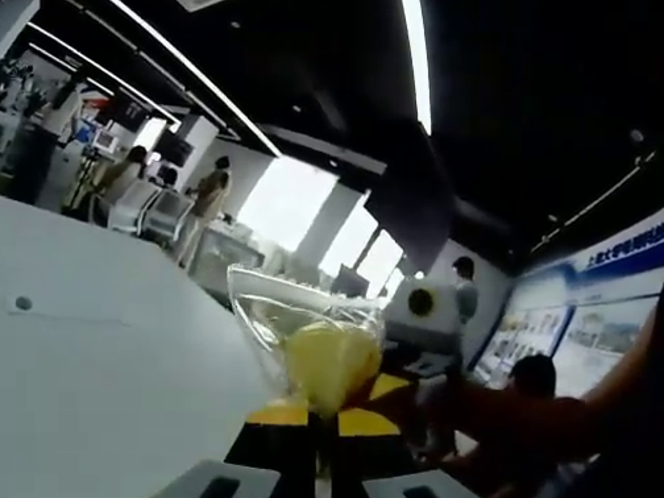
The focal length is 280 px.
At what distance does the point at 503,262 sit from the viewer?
3623 mm

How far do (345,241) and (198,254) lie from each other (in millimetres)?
3316

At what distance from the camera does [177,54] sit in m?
2.580

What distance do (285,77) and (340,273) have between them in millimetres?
3078

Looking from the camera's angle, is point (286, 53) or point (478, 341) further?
point (478, 341)

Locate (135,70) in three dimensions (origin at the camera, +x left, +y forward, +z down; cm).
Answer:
(396.3, 374.0, -376.7)

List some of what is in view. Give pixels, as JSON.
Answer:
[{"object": "clear bag", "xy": [283, 320]}, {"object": "yellow block", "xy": [331, 362]}, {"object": "small round fitting", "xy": [21, 302]}]

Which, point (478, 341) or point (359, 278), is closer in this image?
point (359, 278)

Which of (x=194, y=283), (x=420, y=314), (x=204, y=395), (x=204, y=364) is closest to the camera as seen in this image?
(x=420, y=314)

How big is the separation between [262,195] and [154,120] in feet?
11.738

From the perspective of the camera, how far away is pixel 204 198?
121.01 inches

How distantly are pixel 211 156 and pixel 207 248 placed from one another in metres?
5.046

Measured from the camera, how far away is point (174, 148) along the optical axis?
2838 mm

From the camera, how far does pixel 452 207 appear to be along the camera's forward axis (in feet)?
3.589

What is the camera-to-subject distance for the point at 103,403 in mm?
240

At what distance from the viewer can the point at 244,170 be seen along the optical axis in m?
5.243

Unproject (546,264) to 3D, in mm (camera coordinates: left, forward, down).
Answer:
(-2589, 2641, 134)

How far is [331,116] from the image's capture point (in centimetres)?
329.9
